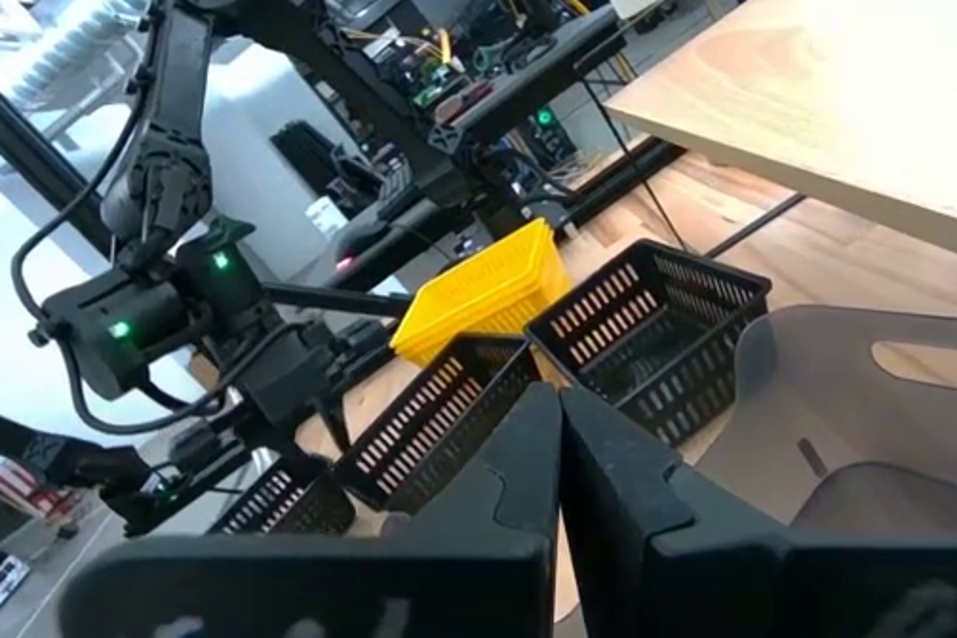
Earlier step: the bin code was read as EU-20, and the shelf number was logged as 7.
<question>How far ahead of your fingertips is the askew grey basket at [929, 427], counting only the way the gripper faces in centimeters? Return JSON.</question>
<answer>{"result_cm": 10.0}</answer>
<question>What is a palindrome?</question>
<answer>A palindrome is a word or phrase that reads the same backwards as forwards, such as "level".</answer>
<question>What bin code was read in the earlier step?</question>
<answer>EU-20</answer>
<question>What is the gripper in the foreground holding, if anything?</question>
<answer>Nothing; its jaws are closed</answer>
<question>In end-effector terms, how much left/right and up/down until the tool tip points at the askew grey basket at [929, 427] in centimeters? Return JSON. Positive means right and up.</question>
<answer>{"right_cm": 14.7, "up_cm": -6.9}</answer>
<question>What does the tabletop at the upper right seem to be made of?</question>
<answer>Light-coloured wood</answer>
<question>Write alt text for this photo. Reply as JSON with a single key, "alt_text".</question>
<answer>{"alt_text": "Tilted view from a robot's gripper of black and yellow plastic baskets on a wooden surface, with a black robot arm at the left."}</answer>
